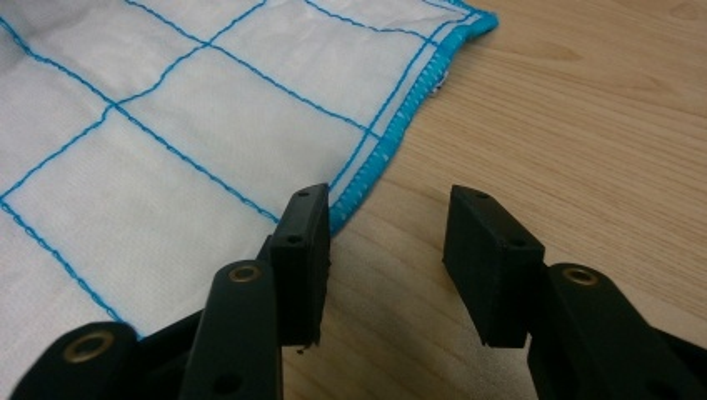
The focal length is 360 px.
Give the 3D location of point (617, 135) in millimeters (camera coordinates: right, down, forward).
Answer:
(100, -24, 135)

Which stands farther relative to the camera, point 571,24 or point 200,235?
point 571,24

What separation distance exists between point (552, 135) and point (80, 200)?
16.6cm

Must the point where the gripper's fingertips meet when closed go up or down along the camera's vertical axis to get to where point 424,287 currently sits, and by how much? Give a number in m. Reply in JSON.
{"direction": "down", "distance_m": 0.019}

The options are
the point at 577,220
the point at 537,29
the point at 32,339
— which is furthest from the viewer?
the point at 537,29

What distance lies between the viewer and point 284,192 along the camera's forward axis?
0.393 ft

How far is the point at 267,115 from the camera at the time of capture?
0.443ft

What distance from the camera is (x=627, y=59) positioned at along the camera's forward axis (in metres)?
0.156

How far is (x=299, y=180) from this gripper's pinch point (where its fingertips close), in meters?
0.031

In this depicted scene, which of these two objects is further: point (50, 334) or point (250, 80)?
point (250, 80)

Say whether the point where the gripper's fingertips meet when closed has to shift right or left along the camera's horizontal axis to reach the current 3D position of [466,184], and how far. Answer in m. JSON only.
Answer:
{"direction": "right", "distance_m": 0.030}

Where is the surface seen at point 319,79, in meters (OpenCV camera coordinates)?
(-0.013, -0.048, 0.144)

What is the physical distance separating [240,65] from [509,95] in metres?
0.109

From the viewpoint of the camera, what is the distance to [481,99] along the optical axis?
5.62 inches

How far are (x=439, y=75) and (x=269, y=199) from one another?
7.9 cm

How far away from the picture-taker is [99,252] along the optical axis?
10.9 centimetres

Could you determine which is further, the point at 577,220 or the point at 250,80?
the point at 250,80

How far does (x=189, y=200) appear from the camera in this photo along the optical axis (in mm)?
118

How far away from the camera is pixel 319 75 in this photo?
14.4 cm

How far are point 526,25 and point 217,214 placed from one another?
6.19 inches

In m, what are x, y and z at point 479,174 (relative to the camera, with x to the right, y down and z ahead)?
(0.044, -0.009, 0.126)

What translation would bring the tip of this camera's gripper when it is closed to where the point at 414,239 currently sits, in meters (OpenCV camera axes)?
(0.010, 0.006, 0.001)

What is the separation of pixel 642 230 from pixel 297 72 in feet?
0.442

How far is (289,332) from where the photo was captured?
0.240ft

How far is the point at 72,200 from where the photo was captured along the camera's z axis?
0.385 ft

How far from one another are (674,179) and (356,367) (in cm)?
12.7

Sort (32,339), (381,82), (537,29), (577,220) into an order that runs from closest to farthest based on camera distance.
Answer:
1. (32,339)
2. (577,220)
3. (381,82)
4. (537,29)
